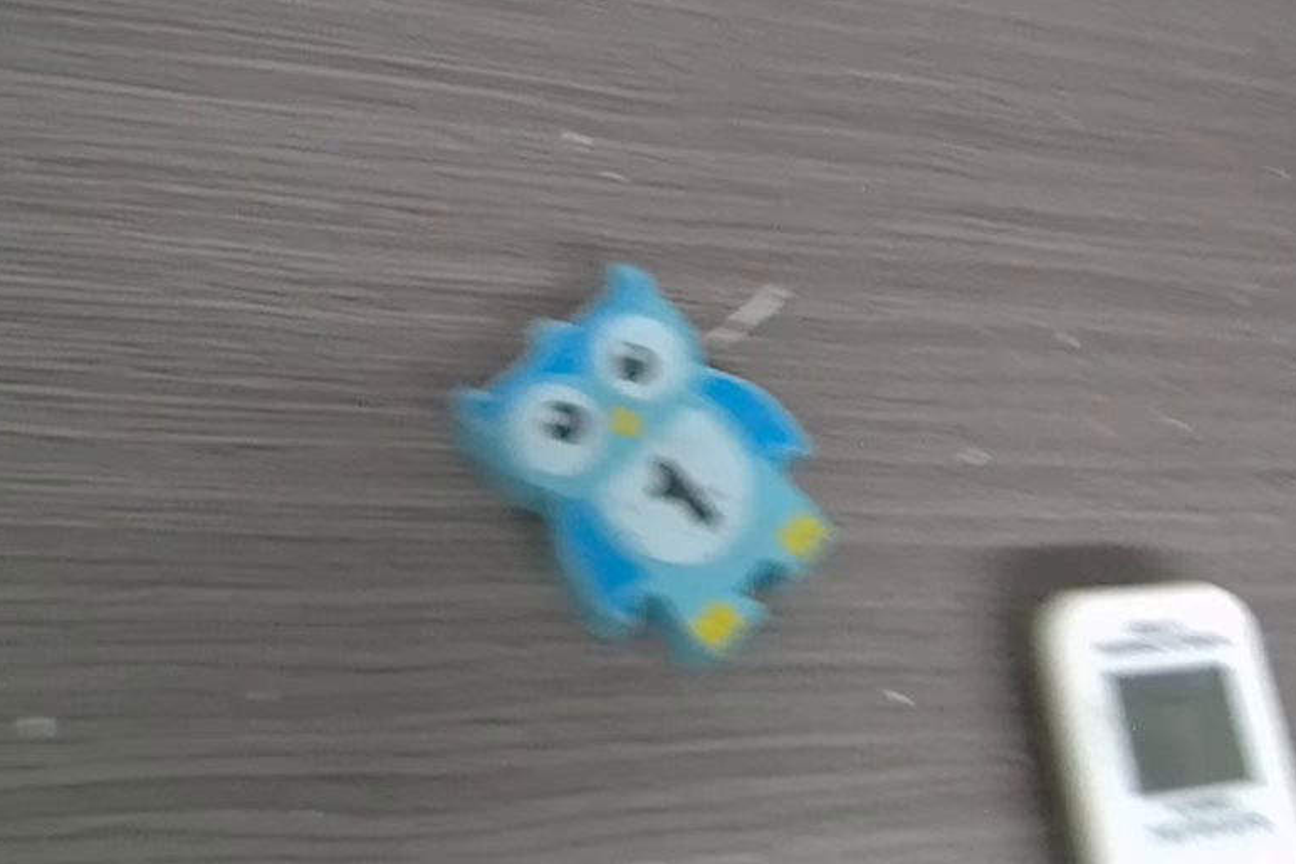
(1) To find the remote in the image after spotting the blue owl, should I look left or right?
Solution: right
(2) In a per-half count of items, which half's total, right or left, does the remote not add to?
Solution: left
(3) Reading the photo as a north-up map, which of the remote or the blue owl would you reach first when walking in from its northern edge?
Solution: the blue owl
